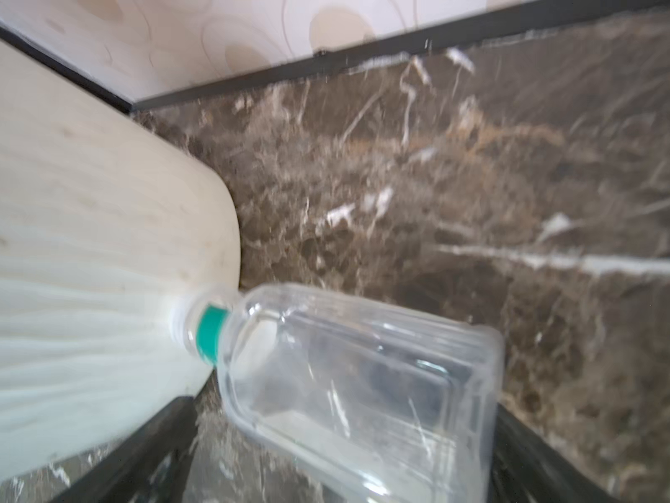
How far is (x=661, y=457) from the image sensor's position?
0.294 ft

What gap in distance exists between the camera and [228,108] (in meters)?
0.260

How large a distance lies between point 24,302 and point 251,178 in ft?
0.479

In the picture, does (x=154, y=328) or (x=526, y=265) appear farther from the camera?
(x=154, y=328)

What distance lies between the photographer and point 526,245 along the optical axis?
4.66 inches

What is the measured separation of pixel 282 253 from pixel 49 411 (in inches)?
5.22

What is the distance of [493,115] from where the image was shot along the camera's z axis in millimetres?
135

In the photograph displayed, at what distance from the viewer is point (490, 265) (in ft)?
0.405

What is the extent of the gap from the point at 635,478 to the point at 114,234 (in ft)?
0.730

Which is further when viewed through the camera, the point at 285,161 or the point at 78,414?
the point at 285,161

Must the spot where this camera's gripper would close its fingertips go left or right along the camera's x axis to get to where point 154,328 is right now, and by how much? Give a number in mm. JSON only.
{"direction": "left", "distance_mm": 98}

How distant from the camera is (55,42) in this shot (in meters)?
0.344

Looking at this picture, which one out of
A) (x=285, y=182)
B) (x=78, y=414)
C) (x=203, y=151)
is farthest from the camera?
(x=203, y=151)

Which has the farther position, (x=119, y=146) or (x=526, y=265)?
(x=119, y=146)

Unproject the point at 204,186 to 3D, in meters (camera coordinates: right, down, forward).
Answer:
(-0.095, -0.044, 0.201)

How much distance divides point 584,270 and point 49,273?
0.698ft

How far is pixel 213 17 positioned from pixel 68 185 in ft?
0.644

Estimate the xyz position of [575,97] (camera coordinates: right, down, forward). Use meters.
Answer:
(0.101, -0.061, 0.119)

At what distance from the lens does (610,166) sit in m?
0.109

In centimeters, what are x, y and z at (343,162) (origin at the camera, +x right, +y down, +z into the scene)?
(0.5, -5.2, 17.7)

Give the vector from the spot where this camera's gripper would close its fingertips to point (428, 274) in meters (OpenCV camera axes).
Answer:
(0.047, -0.039, 0.042)

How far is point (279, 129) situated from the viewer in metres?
0.216

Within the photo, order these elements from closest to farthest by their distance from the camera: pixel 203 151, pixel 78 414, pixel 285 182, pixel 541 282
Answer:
1. pixel 541 282
2. pixel 78 414
3. pixel 285 182
4. pixel 203 151

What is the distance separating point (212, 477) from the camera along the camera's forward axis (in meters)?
0.186

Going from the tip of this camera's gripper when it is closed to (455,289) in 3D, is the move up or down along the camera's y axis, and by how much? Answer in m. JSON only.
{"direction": "up", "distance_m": 0.033}

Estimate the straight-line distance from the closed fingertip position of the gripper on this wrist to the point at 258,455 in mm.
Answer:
108

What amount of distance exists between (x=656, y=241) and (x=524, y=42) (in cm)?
9.9
